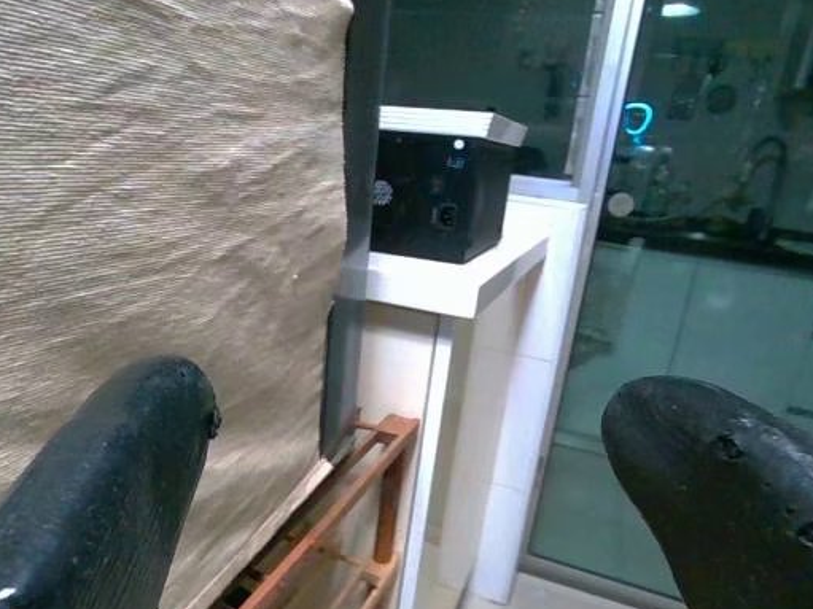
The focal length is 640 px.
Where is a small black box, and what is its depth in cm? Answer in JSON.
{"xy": [441, 185], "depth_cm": 69.2}
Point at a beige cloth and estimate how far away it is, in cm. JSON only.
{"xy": [99, 151], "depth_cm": 23.6}
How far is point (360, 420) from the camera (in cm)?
70.9
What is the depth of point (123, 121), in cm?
24.4
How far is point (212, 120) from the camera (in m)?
0.289
